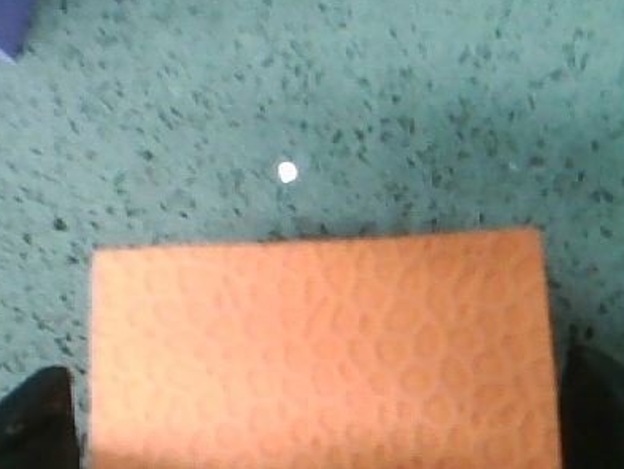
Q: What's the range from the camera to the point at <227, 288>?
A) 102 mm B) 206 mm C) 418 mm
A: A) 102 mm
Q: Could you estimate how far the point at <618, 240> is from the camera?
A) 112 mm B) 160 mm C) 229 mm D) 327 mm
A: B) 160 mm
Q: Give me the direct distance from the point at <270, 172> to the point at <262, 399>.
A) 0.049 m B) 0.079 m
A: B) 0.079 m
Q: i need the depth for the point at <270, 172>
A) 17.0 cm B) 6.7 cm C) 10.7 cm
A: A) 17.0 cm
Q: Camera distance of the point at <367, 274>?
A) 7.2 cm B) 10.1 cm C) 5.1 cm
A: B) 10.1 cm
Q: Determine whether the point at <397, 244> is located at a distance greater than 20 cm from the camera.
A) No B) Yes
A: A) No
